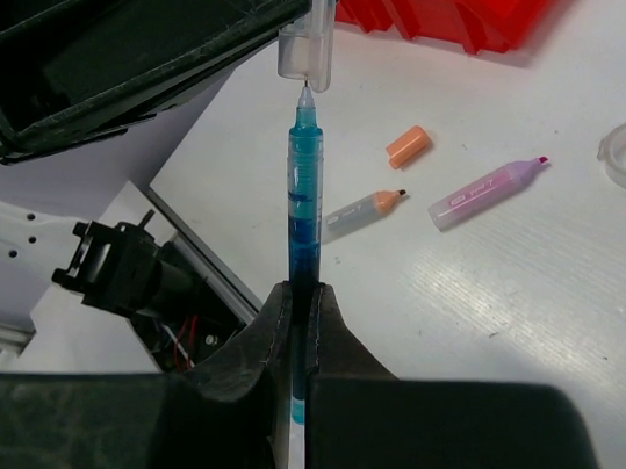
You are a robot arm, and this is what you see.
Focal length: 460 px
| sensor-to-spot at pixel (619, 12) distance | 38.7 centimetres |
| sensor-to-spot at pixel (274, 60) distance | 65.7 centimetres |
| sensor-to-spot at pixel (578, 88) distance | 37.9 centimetres |
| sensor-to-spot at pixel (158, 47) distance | 10.8 centimetres |
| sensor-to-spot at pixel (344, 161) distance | 49.7 centimetres |
